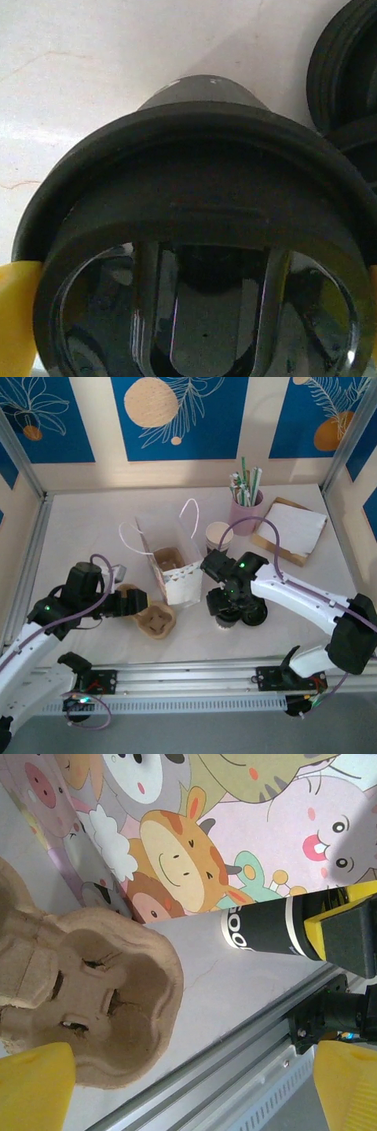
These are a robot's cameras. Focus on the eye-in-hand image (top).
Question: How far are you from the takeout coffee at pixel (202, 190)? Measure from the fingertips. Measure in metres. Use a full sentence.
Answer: Measured at the fingertips, my distance to the takeout coffee at pixel (202, 190) is 0.034 m.

